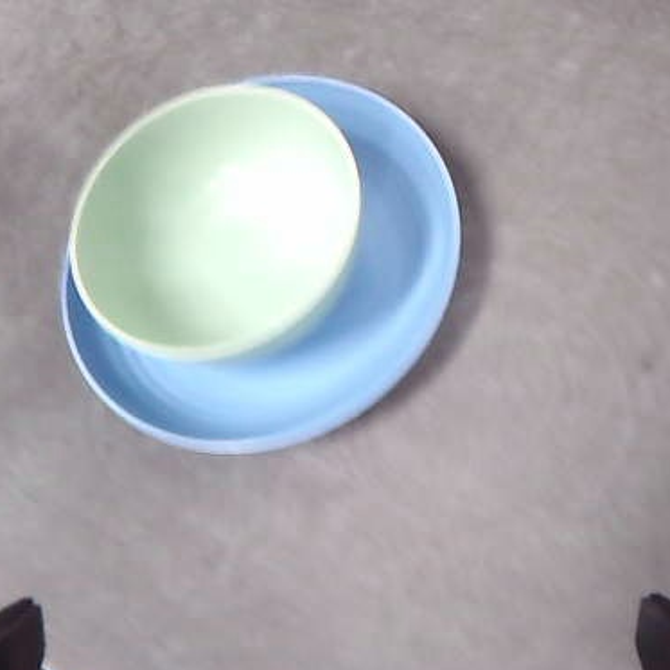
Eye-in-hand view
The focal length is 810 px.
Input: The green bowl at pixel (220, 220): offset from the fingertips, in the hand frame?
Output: Go 2.4 inches to the left, 0.9 inches up and 12.5 inches forward.
